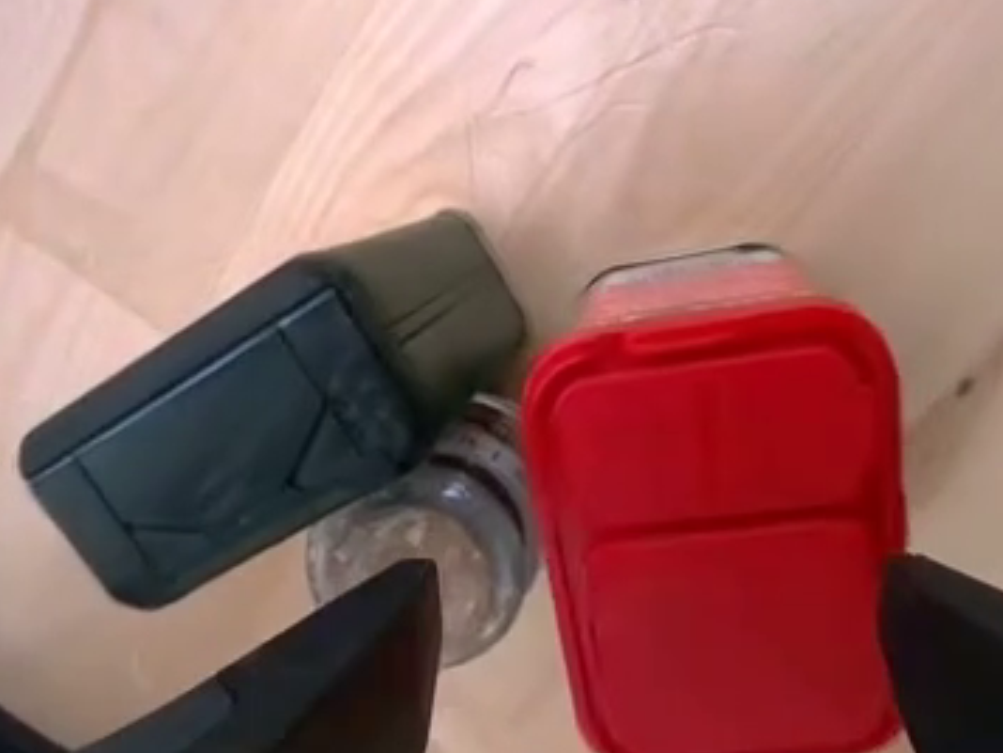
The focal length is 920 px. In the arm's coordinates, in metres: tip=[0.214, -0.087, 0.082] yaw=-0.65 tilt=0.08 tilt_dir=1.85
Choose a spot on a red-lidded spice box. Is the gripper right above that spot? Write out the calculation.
Red-lidded spice box: pixel (719, 537)
Where the gripper would land: (645, 566)
Error right in the image ≈ 0.009 m
Error up in the image ≈ 0.004 m
Image right, in the arm's axes = (cos(yaw), sin(yaw)) = (cos(-0.65), sin(-0.65)) = (0.796, -0.605)
Image up, in the arm's axes = (-sin(yaw), cos(yaw)) = (0.605, 0.796)
Move = error right × image right + error up × image up = 0.009 × (0.796, -0.605) + 0.004 × (0.605, 0.796) = (0.010, -0.002) m
New position = tip + move = (0.214, -0.087) + (0.010, -0.002) = (0.224, -0.089) m
Length of the move = √(0.010² + (-0.002)²) = 0.010 m
Lined up (within 0.02 m)? 0.010 < 0.02, so yes
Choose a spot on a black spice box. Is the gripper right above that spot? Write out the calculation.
Black spice box: pixel (263, 435)
Where the gripper would land: (645, 566)
Error right in the image ≈ -0.050 m
Error up in the image ≈ 0.016 m
Image right, in the arm's axes = (cos(yaw), sin(yaw)) = (cos(-0.65), sin(-0.65)) = (0.796, -0.605)
Image up, in the arm's axes = (-sin(yaw), cos(yaw)) = (0.605, 0.796)
Move = error right × image right + error up × image up = -0.050 × (0.796, -0.605) + 0.016 × (0.605, 0.796) = (-0.030, 0.043) m
New position = tip + move = (0.214, -0.087) + (-0.030, 0.043) = (0.184, -0.044) m
Length of the move = √((-0.030)² + 0.043²) = 0.052 m
Lined up (within 0.02 m)? 0.052 ≥ 0.02, so no
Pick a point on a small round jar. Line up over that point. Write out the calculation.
Small round jar: pixel (443, 537)
Where the gripper would land: (645, 566)
Error right in the image ≈ -0.033 m
Error up in the image ≈ -0.008 m (measured in the arm's xy plane; from this camera angle, the point appears above the landing spot)
Image right, in the arm's axes = (cos(yaw), sin(yaw)) = (cos(-0.65), sin(-0.65)) = (0.796, -0.605)
Image up, in the arm's axes = (-sin(yaw), cos(yaw)) = (0.605, 0.796)
Move = error right × image right + error up × image up = -0.033 × (0.796, -0.605) + (-0.008) × (0.605, 0.796) = (-0.031, 0.014) m
New position = tip + move = (0.214, -0.087) + (-0.031, 0.014) = (0.183, -0.073) m
Length of the move = √((-0.031)² + 0.014²) = 0.034 m
Lined up to begin with (within 0.02 m)? 0.034 ≥ 0.02, so no
